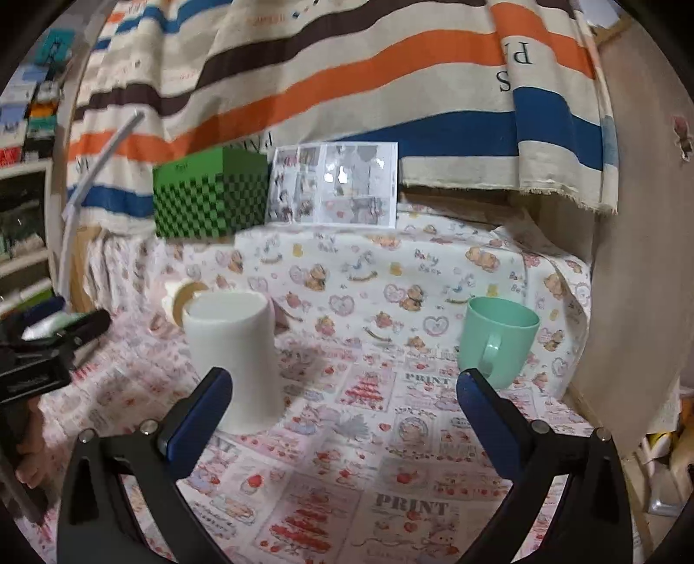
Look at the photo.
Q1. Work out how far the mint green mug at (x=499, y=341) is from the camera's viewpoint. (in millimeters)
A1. 217 mm.

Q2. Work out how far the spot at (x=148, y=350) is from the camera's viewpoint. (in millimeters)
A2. 303 mm.

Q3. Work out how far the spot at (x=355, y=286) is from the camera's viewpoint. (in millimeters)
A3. 354 mm.

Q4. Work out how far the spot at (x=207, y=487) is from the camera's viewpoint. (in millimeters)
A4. 139 mm.

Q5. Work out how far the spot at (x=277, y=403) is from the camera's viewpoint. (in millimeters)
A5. 220 mm.

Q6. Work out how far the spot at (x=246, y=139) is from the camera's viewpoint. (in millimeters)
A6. 430 mm.

